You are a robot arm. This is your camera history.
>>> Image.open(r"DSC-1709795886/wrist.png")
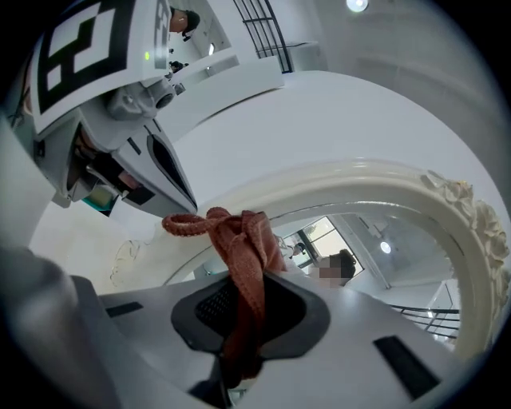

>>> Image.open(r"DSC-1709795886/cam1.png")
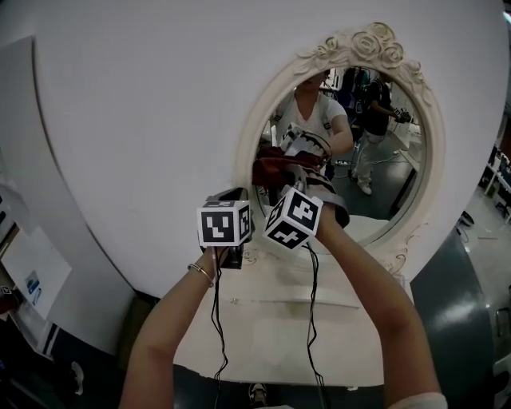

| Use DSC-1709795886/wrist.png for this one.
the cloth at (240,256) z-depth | 8.7 centimetres |
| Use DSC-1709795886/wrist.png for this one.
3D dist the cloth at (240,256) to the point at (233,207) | 6.5 centimetres |
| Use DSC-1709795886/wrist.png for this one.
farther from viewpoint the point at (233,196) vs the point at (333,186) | the point at (233,196) |
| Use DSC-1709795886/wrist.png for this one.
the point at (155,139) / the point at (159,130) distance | 2.2 centimetres |
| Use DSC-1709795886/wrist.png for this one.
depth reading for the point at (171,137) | 70.5 centimetres |
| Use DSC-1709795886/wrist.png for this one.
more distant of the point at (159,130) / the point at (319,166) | the point at (319,166) |
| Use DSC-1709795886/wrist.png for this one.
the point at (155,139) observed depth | 8.2 centimetres |
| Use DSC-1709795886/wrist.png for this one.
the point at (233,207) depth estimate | 13.9 centimetres |
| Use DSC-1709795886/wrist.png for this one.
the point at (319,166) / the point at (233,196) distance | 11.3 centimetres |
